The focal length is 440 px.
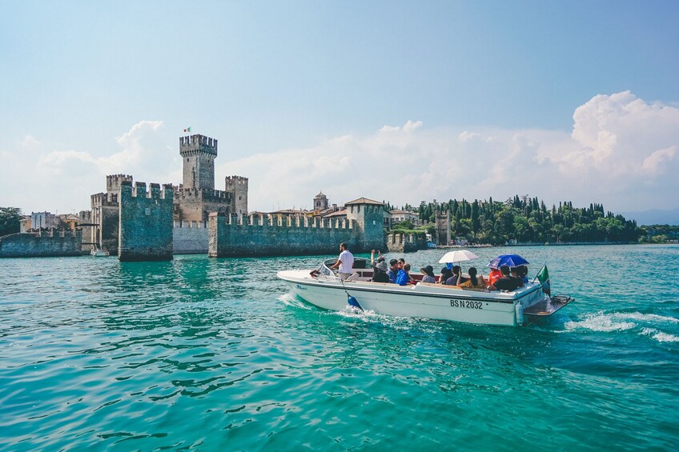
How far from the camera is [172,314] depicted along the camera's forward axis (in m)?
11.6

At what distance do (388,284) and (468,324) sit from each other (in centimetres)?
208

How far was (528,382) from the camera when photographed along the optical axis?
6352 mm

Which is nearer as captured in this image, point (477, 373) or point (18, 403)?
point (18, 403)

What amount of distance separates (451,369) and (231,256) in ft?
119

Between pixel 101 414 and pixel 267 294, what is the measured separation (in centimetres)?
1048

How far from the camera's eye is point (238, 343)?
28.0 ft

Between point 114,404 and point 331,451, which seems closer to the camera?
point 331,451

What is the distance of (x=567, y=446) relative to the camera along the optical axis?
443 cm

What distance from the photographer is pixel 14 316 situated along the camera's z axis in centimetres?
1147

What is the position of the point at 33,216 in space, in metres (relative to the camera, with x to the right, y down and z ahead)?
(-47.98, -1.51, 68.25)

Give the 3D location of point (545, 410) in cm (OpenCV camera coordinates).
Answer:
(251, 226, 531)

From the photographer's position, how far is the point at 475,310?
382 inches

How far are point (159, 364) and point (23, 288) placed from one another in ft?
47.3

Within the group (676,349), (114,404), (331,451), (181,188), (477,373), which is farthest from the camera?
(181,188)

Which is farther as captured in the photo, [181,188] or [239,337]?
[181,188]

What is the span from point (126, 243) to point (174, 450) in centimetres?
3318

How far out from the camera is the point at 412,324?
1001cm

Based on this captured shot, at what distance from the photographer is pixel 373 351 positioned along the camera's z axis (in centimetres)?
801

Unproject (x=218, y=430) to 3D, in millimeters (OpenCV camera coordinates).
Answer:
(-1338, 2261, 4805)

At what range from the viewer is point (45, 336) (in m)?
9.12

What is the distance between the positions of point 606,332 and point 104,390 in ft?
31.2

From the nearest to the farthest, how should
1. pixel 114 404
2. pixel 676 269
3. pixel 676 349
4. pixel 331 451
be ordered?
pixel 331 451
pixel 114 404
pixel 676 349
pixel 676 269
